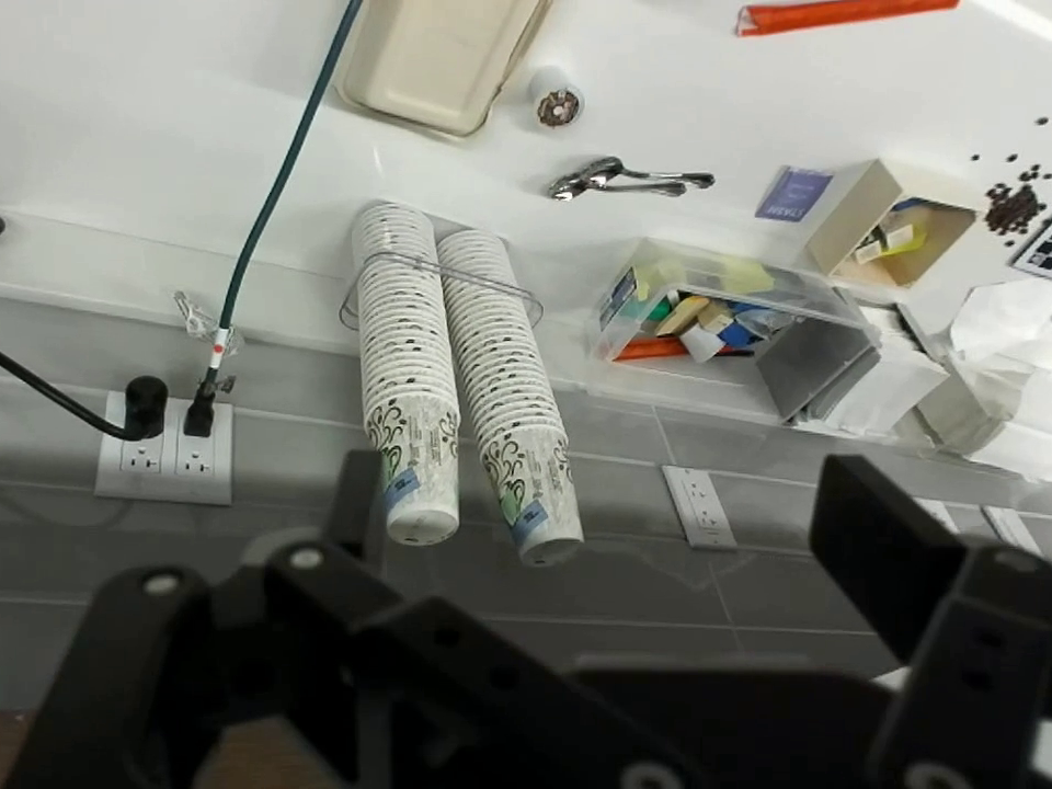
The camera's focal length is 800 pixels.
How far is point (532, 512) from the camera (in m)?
0.722
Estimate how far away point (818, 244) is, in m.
1.003
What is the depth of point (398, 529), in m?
0.678
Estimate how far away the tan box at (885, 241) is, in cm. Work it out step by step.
Real span ≈ 16.0 cm
Opposite edges: (858, 281), (934, 172)
Apparent span = √((934 - 858)² + (281 - 172)²) = 133 px
Distance = focal length × real span / apparent span = 800 × 16.0 / 133 = 96.2 cm
